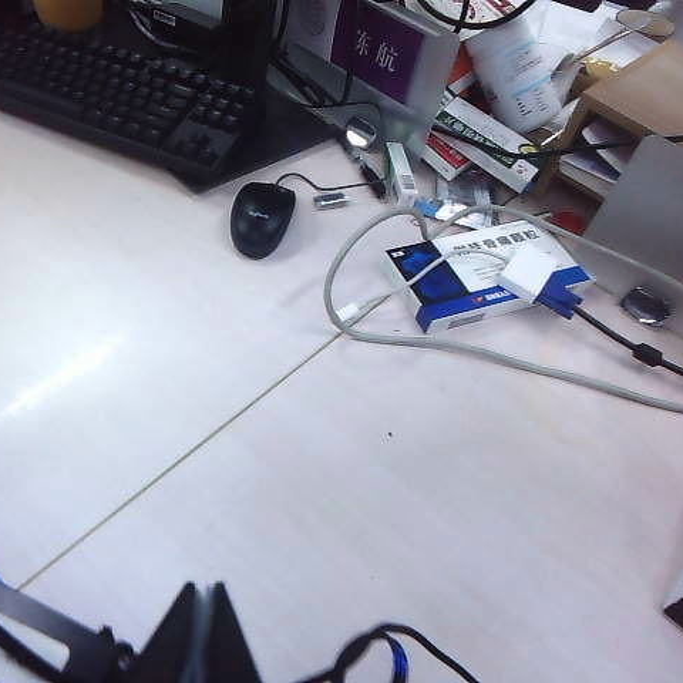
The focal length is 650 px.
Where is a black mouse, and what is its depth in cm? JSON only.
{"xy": [262, 218], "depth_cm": 64.4}
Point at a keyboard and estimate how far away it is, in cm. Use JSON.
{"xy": [106, 93], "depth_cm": 73.6}
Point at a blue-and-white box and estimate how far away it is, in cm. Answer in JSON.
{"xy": [481, 278], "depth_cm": 63.6}
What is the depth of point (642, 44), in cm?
82.9
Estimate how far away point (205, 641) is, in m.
0.101
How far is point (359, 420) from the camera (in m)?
0.546
